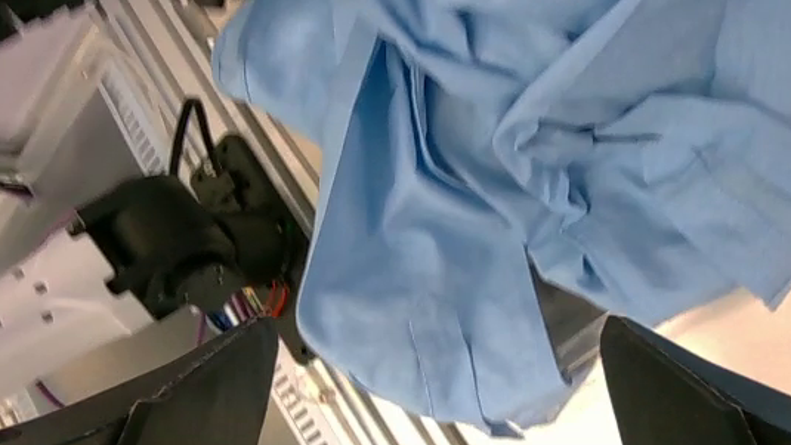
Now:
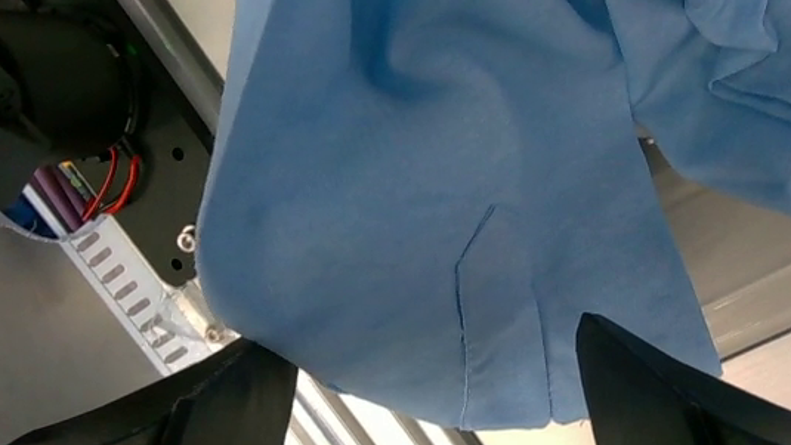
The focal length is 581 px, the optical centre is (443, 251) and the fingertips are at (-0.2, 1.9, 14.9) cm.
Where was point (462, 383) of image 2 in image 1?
[422, 384]
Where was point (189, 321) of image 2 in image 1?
[309, 390]
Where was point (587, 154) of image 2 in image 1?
[497, 269]
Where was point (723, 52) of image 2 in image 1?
[564, 215]
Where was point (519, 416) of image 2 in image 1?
[463, 410]
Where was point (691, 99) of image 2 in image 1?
[551, 240]
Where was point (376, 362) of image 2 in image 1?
[377, 370]
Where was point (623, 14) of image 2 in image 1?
[498, 203]
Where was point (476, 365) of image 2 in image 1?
[430, 375]
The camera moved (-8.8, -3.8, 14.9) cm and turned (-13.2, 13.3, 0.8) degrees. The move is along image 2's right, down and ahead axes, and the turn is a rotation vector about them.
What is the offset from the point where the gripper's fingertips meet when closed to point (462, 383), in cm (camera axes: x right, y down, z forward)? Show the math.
Match in image 1: (422, 384)
Lens distortion: small
With the camera's turn undone = (422, 384) rotated by (13.2, -13.3, -0.8) degrees = (286, 251)
Shift in x = 286 - 462 = -176 px
Pixels from centre = 286 - 443 = -157 px
Depth = (focal length * move right - pixels from centre * move ahead) / shift = (581 * (-8.8) - (-157) * 14.9) / (-176) = (-5112.8 - (-2339.3)) / (-176) = -2773.5 / (-176) = 15.8 cm
Right of the camera = (x - centre x) * depth / focal length = (462 - 443) * 15.8 / 581 = 0.5 cm
Down from the camera = (y - centre y) * depth / focal length = (383 - 251) * 15.8 / 581 = 3.6 cm
Offset = (right, down, depth) - fingertips = (0.5, 3.6, 15.8) - (-0.2, 1.9, 14.9) = (0.7, 1.7, 0.9) cm
Between the fingers? maybe
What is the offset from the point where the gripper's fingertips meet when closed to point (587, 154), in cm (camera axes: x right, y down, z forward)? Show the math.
Match in image 1: (497, 269)
Lens distortion: small
With the camera's turn undone = (497, 269) rotated by (13.2, -13.3, -0.8) degrees = (360, 133)
Shift in x = 360 - 587 = -227 px
Pixels from centre = 360 - 443 = -83 px
Depth = (focal length * move right - pixels from centre * move ahead) / shift = (581 * (-8.8) - (-83) * 14.9) / (-227) = (-5112.8 - (-1236.7)) / (-227) = -3876.1 / (-227) = 17.1 cm
Right of the camera = (x - centre x) * depth / focal length = (587 - 443) * 17.1 / 581 = 4.2 cm
Down from the camera = (y - centre y) * depth / focal length = (154 - 251) * 17.1 / 581 = -2.9 cm
Offset = (right, down, depth) - fingertips = (4.2, -2.9, 17.1) - (-0.2, 1.9, 14.9) = (4.4, -4.8, 2.2) cm
Between the fingers? no
